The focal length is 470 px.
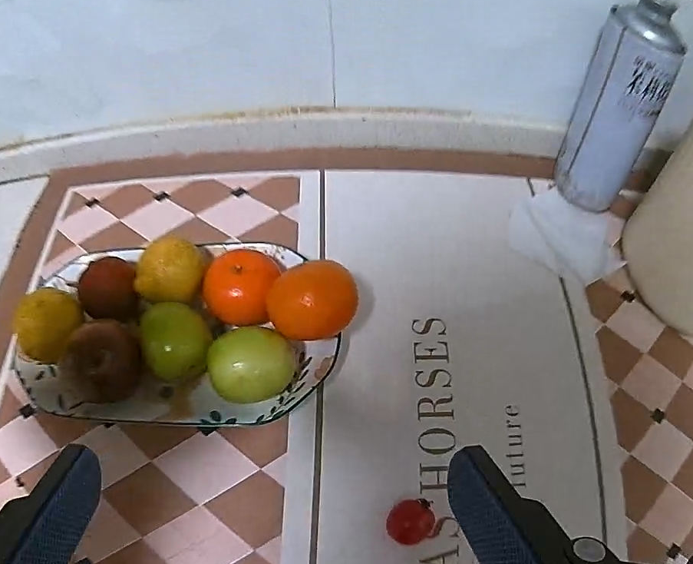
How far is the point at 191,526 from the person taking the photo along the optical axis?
292 mm

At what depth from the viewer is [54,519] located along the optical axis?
0.073 metres

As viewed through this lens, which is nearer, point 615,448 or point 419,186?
point 615,448

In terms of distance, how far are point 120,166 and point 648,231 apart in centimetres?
56.9

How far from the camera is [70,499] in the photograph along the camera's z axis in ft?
0.267

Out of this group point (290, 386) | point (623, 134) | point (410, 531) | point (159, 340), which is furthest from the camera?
point (623, 134)

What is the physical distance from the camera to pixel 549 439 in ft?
1.107

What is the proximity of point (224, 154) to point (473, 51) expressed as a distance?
28.8 cm

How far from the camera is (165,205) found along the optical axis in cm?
46.1

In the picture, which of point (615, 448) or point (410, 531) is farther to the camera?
point (615, 448)

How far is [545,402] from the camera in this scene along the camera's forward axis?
355mm

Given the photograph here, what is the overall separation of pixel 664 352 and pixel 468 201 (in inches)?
9.84

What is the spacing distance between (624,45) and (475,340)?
11.61 inches

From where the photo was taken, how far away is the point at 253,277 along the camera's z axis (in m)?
0.347

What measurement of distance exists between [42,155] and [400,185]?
418 millimetres

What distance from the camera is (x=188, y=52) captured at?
40.8cm

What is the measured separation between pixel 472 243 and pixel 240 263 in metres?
0.220

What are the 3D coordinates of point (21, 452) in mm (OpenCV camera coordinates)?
(-268, 141, 309)

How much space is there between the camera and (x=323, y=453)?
1.078ft

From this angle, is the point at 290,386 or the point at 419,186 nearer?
the point at 290,386

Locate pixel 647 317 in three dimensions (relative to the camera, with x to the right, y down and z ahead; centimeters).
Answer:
(30.1, 2.8, 40.2)

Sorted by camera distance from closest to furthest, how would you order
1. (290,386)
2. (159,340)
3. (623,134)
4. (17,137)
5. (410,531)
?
(410,531) → (159,340) → (290,386) → (623,134) → (17,137)

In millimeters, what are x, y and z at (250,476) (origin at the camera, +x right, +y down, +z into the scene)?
(-66, 139, 316)
